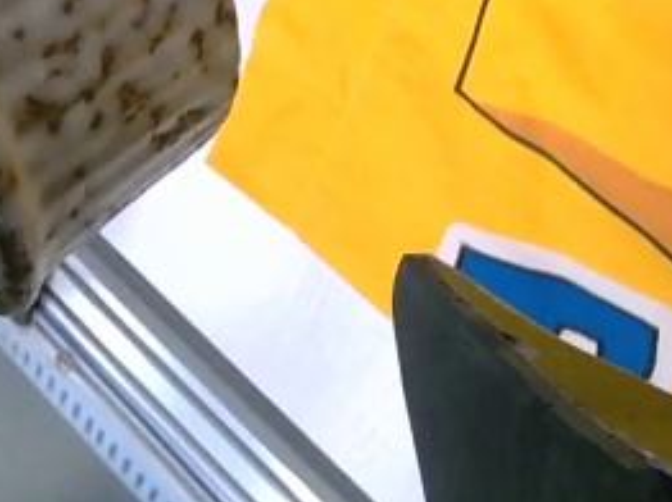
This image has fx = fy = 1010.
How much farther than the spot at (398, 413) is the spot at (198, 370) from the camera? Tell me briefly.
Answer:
by 74mm
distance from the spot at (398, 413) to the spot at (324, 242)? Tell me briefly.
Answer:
Around 76mm, point to point.
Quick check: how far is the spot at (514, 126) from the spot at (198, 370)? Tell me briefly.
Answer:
That's roughly 231mm.
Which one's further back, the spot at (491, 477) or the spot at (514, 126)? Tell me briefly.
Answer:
The spot at (514, 126), I'd say.
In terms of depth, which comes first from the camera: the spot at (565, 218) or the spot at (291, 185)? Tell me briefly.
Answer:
That would be the spot at (565, 218).
